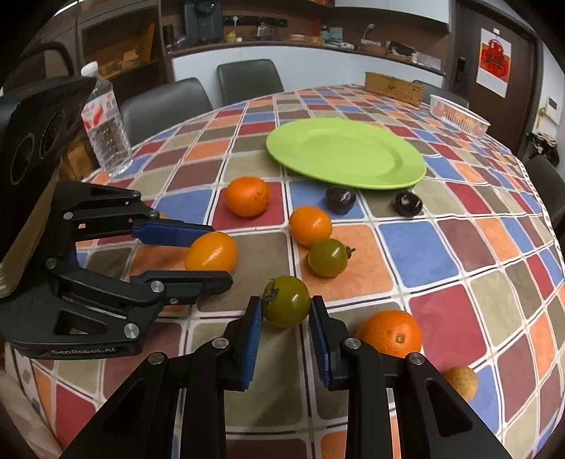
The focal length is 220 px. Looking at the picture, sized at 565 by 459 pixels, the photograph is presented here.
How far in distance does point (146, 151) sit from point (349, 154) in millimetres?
372

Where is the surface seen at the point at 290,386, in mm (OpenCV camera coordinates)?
(3, 81, 103)

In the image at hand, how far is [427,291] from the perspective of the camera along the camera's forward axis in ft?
0.45

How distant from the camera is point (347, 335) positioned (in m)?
0.08

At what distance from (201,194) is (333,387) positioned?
21.7 cm

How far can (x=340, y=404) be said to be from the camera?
94 millimetres

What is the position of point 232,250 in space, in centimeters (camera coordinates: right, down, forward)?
(-3.4, 0.4, 13.4)

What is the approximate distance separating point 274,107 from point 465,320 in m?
0.55

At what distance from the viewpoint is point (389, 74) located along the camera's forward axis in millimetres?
1247

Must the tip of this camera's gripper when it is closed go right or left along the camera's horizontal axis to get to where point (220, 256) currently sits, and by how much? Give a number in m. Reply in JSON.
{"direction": "left", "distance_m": 0.041}

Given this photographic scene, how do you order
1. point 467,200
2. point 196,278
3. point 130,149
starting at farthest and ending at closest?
point 130,149 → point 467,200 → point 196,278

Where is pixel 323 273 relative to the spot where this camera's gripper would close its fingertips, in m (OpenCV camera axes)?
(0.024, -0.017, 0.012)

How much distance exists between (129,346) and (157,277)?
4.0 cm

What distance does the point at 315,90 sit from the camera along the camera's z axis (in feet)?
2.13

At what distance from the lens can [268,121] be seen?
0.38 metres

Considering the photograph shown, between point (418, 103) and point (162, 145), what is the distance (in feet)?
2.92

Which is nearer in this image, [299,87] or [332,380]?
[332,380]

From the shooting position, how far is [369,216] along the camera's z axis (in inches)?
7.55

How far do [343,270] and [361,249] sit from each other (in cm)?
3.7

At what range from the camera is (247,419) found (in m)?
0.09

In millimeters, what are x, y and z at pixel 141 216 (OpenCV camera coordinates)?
(-93, -17, 118)

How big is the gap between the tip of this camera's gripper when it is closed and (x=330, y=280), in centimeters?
3.8

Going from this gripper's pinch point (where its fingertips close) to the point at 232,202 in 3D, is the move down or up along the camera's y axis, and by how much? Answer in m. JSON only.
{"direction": "up", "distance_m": 0.070}

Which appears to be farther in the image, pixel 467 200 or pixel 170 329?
pixel 467 200

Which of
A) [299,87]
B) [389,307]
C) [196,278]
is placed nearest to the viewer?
[196,278]

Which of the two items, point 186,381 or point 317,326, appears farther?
point 317,326

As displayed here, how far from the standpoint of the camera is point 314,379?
10.6 centimetres
